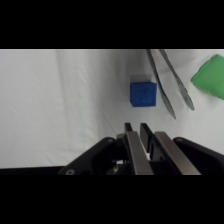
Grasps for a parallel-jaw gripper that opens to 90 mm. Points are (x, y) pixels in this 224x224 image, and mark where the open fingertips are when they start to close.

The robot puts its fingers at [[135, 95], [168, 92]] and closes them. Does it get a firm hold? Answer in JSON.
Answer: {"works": false, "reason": "finger_hits_object"}

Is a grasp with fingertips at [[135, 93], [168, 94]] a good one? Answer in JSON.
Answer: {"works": false, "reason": "finger_hits_object"}

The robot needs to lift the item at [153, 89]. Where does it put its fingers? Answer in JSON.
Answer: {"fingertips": [[126, 94], [157, 93]]}

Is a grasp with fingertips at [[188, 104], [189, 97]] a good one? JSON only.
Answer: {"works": false, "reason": "too_narrow"}

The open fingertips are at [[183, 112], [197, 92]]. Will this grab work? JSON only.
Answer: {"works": true}

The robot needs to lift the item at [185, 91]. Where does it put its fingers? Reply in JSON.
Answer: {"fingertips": [[185, 102], [192, 99]]}

